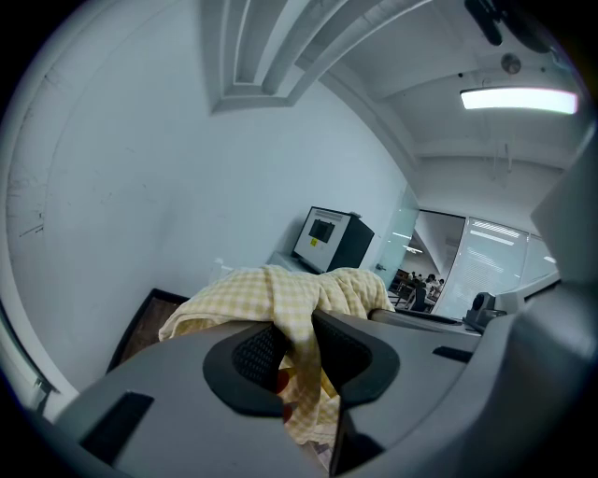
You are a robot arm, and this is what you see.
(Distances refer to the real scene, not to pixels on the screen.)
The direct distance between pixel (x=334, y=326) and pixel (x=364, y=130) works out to 7 ft.
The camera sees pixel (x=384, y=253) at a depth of 6 ft.
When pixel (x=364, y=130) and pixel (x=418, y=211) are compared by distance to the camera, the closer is pixel (x=364, y=130).
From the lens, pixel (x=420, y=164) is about 7 ft away.
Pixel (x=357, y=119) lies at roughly 4 ft from the camera.
